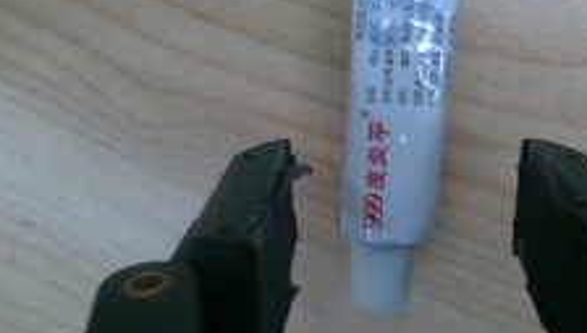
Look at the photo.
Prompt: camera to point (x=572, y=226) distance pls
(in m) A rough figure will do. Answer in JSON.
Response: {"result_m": 0.07}

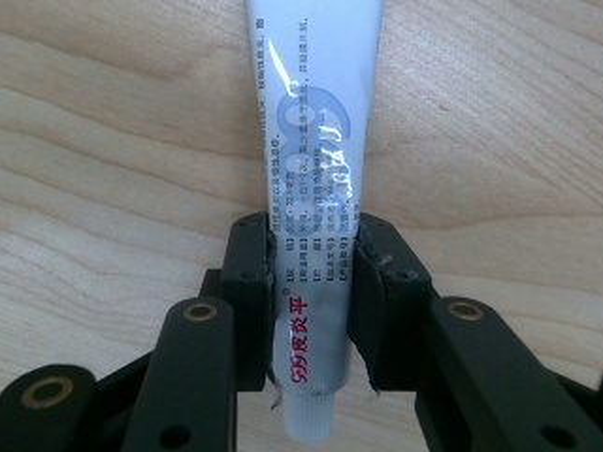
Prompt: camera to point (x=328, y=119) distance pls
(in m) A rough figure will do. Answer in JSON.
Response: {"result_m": 0.07}

